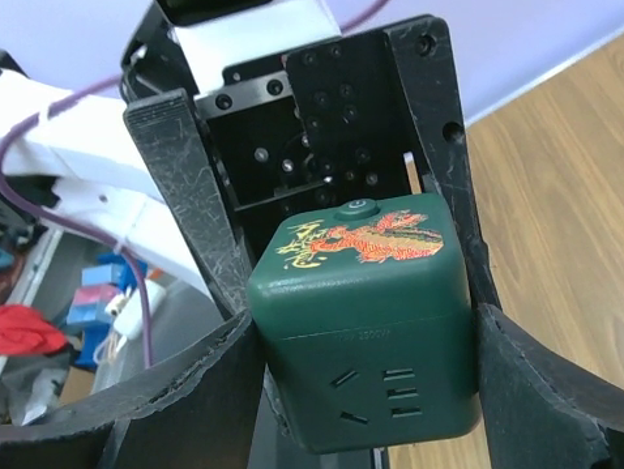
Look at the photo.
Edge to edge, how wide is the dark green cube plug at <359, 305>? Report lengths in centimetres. 5.2 cm
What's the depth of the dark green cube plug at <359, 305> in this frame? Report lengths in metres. 0.125 m
